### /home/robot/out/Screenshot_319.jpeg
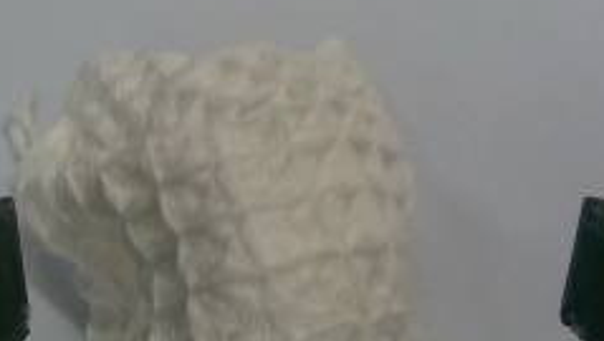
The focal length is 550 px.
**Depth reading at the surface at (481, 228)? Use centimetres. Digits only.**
17.0

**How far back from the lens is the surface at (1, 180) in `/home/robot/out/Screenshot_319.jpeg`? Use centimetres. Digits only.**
15.3

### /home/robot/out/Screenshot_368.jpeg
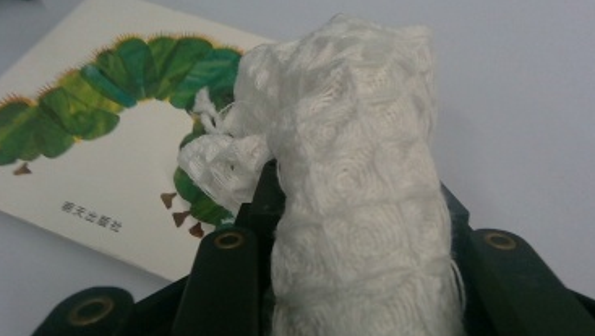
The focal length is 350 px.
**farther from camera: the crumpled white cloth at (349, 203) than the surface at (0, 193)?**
no

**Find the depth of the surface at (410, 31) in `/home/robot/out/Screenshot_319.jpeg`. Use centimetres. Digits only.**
21.1

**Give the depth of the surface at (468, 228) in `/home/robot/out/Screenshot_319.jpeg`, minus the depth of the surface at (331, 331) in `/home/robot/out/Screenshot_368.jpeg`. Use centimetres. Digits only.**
10.9

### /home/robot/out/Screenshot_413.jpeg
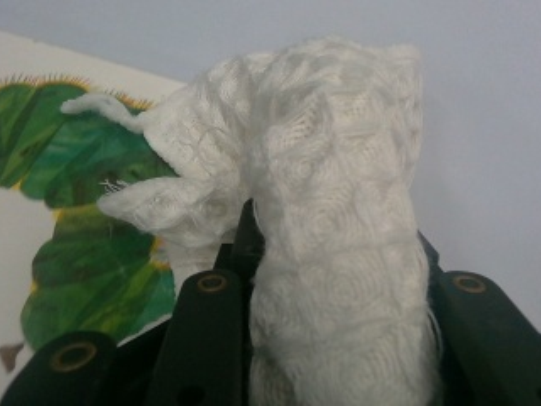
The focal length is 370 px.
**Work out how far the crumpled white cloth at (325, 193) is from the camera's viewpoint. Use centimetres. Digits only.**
7.3

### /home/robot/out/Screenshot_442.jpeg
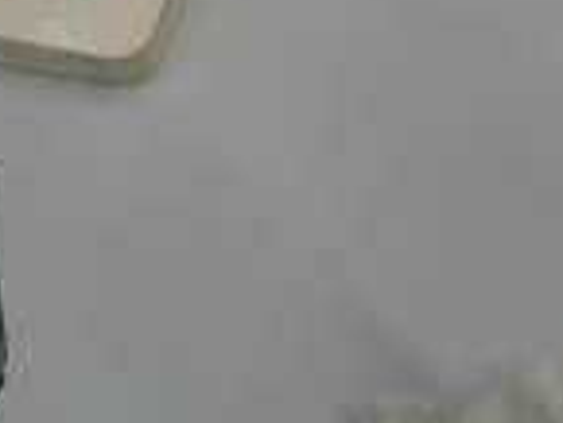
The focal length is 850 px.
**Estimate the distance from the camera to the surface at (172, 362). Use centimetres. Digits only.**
16.3

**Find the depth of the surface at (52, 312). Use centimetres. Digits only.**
16.8

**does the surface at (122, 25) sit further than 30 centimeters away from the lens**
no

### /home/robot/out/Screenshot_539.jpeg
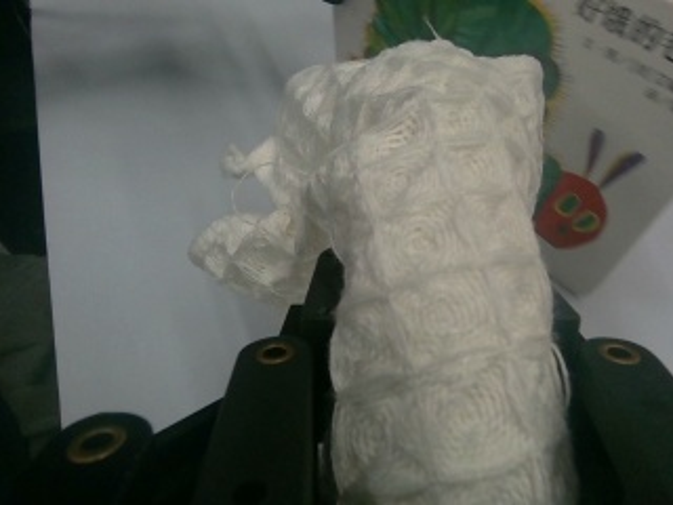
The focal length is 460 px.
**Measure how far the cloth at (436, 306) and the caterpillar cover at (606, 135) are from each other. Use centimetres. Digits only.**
12.5

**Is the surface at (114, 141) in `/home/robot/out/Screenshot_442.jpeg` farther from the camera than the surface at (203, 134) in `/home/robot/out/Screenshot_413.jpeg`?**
yes

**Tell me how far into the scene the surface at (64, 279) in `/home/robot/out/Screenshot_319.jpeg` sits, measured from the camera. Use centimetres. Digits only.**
14.0

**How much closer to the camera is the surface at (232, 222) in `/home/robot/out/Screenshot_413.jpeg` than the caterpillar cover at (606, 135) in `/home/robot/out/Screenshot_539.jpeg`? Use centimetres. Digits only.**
5.0

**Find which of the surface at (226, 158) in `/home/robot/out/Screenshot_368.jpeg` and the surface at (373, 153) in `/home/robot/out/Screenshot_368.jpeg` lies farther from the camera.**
surface at (226, 158) in `/home/robot/out/Screenshot_368.jpeg`

